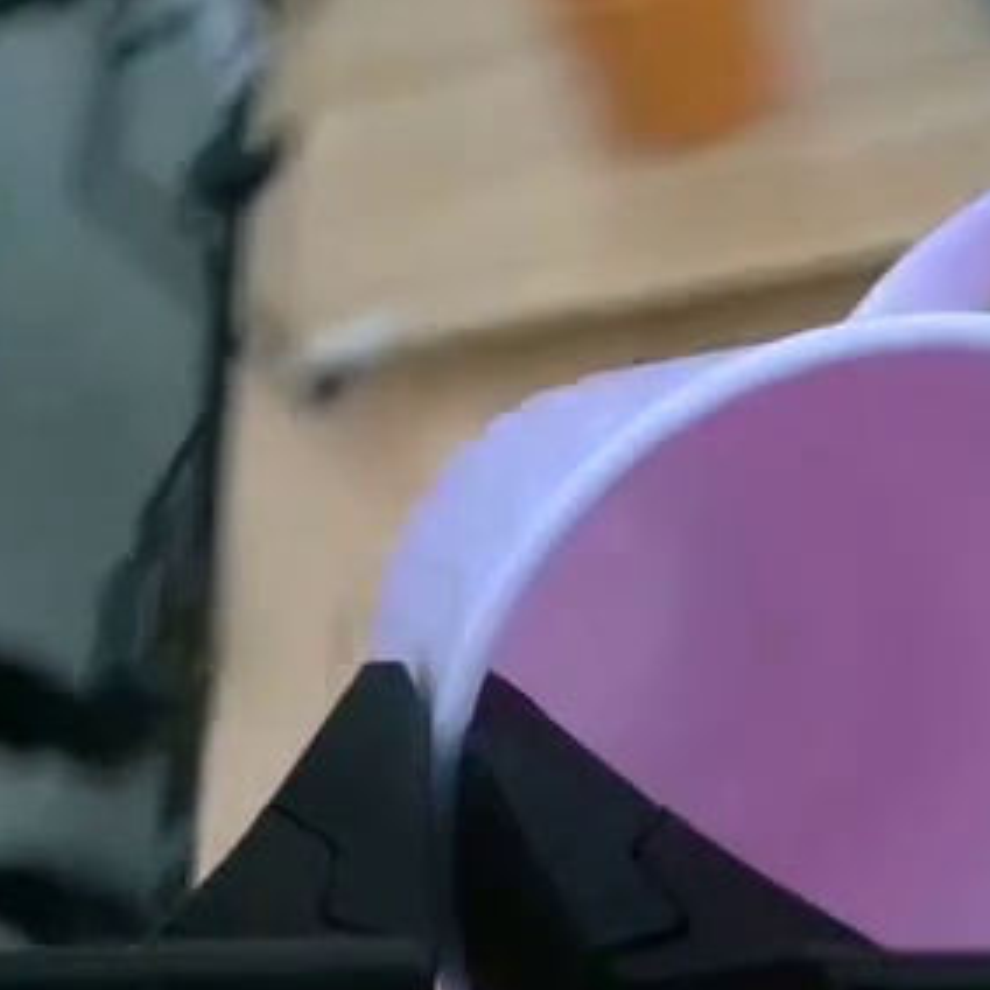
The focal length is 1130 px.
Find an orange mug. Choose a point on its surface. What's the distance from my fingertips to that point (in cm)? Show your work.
Where the fingertips would meet: pixel (454, 710), depth ≈ 10.9 cm
Orange mug: pixel (683, 43), depth ≈ 38.6 cm
Forward = object depth - fingertip depth = 38.6 - 10.9 = 27.7 cm
Right of the fingertips ≈ 10.6 cm
Down from the fingertips ≈ -18.1 cm
Distance = sqrt(forward^2 + right^2 + down^2) = sqrt(27.7^2 + 10.6^2 + (-18.1)^2) = 34.7 cm
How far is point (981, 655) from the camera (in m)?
0.14
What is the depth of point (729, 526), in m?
0.15
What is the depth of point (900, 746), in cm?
14.3
